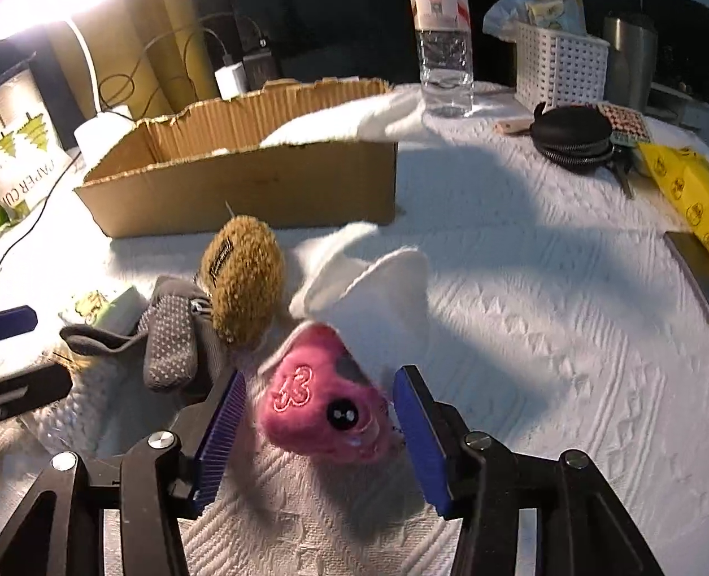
Assess if the surface at <544, 326> is at a larger distance from the camera than the surface at <502, 190>.
=> no
Assess if the surface at <443, 35> is at a larger distance from the camera than the surface at <35, 217>.
=> no
Assess if the surface at <95, 283> is at a larger distance from the camera than the surface at <143, 426>.
=> yes
What's the depth of the surface at <98, 261> in this frame, in inches?
=> 9.6
